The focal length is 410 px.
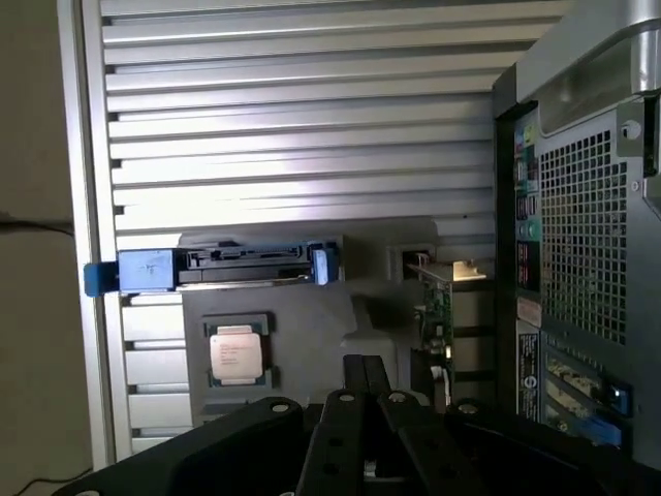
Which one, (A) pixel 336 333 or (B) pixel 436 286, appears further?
(A) pixel 336 333

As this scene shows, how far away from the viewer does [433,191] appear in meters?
0.336

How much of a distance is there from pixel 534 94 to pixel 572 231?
0.303ft

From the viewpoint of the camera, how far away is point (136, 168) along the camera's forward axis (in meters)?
0.342

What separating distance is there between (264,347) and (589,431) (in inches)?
8.92

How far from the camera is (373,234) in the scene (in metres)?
0.335

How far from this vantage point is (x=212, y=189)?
0.341m

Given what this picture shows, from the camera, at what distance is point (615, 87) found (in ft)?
0.645

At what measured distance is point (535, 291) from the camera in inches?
11.39

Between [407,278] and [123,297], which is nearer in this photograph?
[407,278]

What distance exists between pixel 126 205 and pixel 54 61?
1.116 metres

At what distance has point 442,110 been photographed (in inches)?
13.01

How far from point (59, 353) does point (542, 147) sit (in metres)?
1.372

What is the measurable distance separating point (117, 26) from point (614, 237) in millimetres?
390

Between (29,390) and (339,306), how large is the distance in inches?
51.56

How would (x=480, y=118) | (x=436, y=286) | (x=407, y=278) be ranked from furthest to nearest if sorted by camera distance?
1. (x=480, y=118)
2. (x=407, y=278)
3. (x=436, y=286)

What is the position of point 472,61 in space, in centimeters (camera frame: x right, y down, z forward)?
(11.5, -15.5, 32.6)

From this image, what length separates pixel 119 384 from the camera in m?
0.349

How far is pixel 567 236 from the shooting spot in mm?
245

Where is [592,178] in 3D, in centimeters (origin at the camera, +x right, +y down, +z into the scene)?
(14.3, -4.1, 22.0)

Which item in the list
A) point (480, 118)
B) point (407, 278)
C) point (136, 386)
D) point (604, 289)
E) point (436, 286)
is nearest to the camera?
point (604, 289)

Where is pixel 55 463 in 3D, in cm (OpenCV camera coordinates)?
(-82.8, 63.5, 121.2)

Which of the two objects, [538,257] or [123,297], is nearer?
[538,257]
